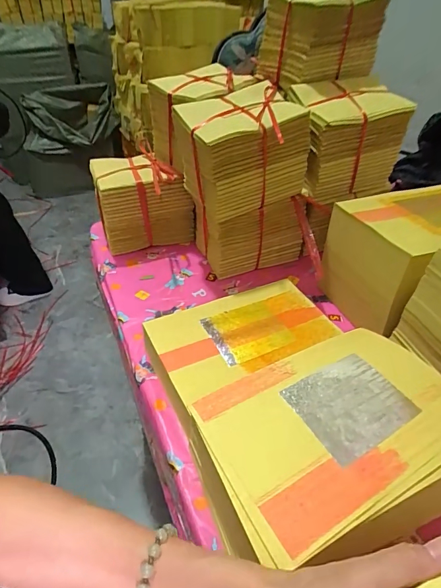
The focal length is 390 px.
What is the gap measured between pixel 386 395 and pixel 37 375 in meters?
1.336

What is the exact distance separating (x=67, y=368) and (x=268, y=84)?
1.216m

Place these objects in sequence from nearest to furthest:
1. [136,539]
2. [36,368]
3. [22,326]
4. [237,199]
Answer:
[136,539] < [237,199] < [36,368] < [22,326]

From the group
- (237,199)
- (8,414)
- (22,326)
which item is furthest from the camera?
(22,326)

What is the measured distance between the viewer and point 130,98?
6.588ft

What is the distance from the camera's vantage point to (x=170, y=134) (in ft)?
2.047

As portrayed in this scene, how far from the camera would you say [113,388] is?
134.7 cm

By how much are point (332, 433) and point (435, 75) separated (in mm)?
1105

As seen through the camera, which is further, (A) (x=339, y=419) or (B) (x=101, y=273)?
(B) (x=101, y=273)

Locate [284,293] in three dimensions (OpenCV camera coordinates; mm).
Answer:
(94, -1, 572)

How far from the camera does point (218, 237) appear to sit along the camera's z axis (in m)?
0.605

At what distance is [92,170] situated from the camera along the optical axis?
2.296ft

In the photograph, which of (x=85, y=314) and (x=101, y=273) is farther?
(x=85, y=314)

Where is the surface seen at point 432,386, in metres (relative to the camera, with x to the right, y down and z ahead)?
(0.210, 0.091, 0.386)

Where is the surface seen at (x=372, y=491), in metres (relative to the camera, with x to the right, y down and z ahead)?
(0.122, 0.159, 0.313)

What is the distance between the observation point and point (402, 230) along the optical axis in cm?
49.8

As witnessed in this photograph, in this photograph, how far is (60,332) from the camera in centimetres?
157.4

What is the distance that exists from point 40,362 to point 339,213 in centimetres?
127.1

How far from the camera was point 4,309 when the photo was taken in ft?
5.452

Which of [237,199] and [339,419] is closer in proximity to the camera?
[339,419]

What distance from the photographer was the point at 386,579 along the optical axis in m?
0.210

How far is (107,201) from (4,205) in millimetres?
1057

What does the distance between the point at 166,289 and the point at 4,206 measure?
1165mm
